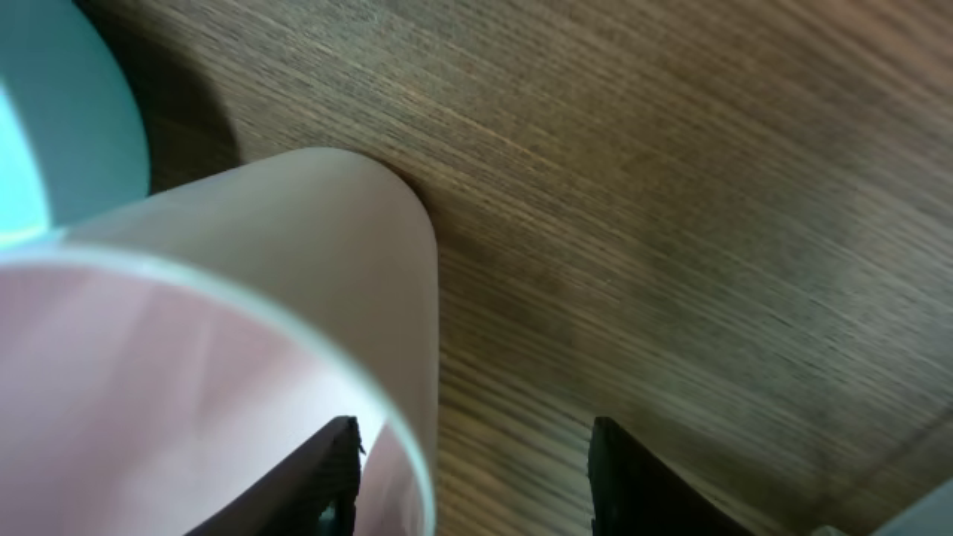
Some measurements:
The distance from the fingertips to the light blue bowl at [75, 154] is 4 inches.
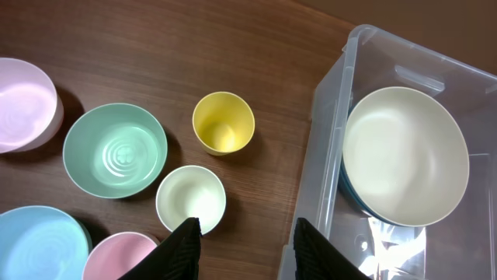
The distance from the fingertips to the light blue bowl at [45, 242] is 14 inches.
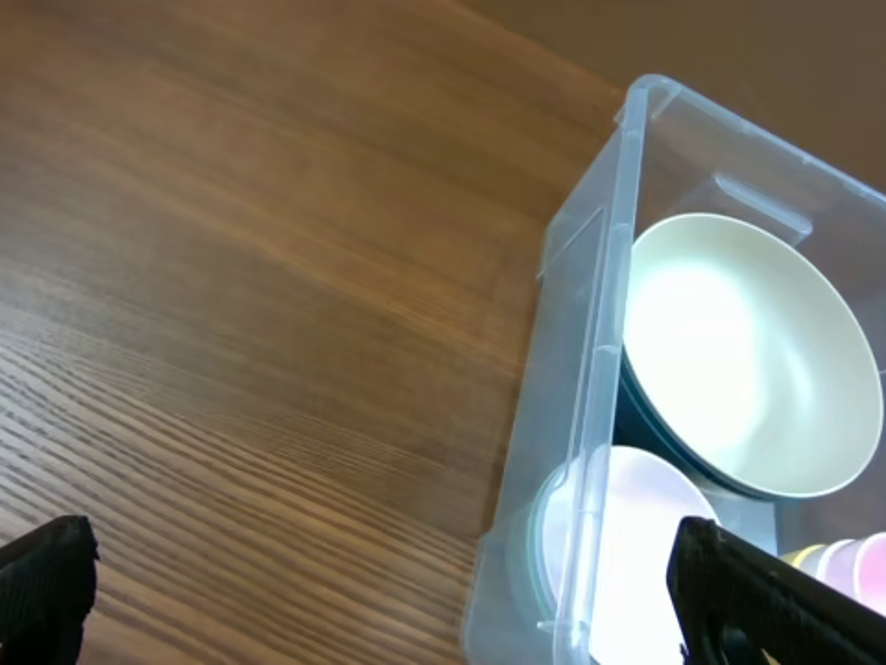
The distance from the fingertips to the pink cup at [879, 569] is 12 inches.
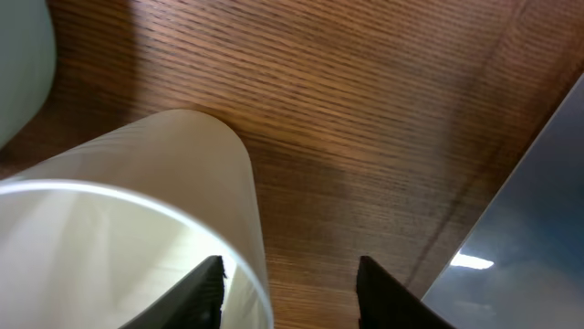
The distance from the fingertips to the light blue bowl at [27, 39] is 5 inches.
